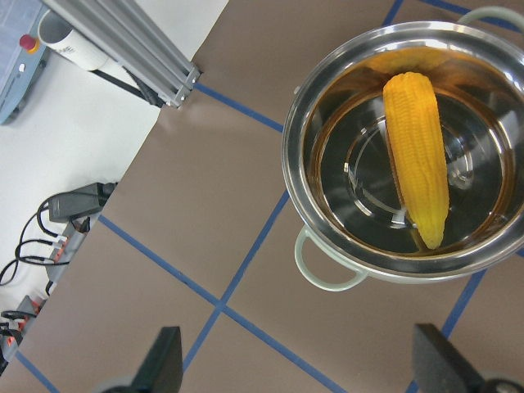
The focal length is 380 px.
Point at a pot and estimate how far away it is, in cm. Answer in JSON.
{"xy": [336, 160], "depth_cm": 43.3}
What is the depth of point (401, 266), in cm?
31.8
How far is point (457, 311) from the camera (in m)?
0.415
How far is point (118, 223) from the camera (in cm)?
55.4
